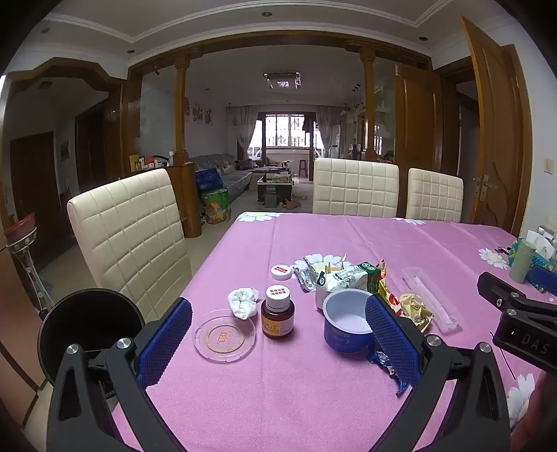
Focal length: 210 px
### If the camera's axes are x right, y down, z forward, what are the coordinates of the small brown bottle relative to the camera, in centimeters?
(-0.1, 8.7, 25.1)

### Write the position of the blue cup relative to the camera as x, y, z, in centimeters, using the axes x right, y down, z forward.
(7.8, 10.9, 21.9)

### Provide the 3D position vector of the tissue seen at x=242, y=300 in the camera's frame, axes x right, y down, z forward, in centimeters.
(-5.3, 9.4, 30.4)

